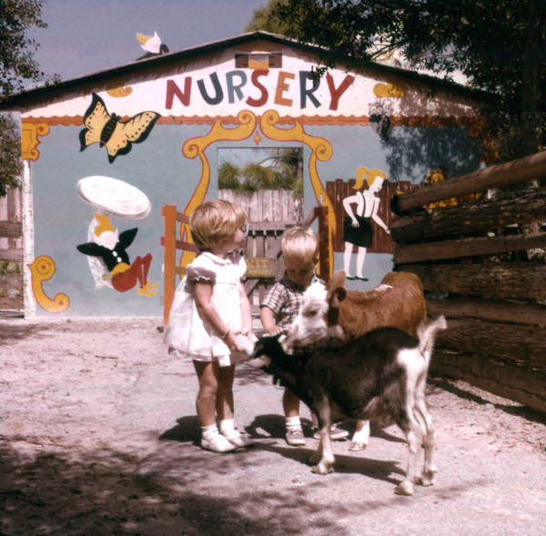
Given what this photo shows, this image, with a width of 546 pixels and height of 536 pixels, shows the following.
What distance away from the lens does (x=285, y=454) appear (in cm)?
392

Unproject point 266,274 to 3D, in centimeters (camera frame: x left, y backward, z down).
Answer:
(12, -1188, 12)

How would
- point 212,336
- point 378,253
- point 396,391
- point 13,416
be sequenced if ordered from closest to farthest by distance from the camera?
point 396,391
point 212,336
point 13,416
point 378,253

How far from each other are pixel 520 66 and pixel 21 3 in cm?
1004

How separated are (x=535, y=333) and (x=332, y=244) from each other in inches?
264

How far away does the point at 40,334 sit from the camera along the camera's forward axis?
955 cm

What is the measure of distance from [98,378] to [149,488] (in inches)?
130

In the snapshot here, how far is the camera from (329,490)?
325cm

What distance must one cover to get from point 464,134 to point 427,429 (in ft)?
30.9

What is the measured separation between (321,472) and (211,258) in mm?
1427

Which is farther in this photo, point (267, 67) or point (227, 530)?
point (267, 67)

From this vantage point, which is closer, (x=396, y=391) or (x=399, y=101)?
(x=396, y=391)

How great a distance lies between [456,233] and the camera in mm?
6316

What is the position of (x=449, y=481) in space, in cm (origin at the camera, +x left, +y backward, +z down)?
(-92, -341, 112)

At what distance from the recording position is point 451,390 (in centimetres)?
594

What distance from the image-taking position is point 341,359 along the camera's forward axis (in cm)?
356

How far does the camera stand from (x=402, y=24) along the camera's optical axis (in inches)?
396

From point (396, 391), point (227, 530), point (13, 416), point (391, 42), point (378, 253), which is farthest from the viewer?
point (378, 253)

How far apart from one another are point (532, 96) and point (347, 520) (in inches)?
305

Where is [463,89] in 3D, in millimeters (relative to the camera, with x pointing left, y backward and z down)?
(-3374, -11578, -3156)

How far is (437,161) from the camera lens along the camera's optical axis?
1181 centimetres

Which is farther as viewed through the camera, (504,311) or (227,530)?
(504,311)

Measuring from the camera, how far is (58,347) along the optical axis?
8297mm
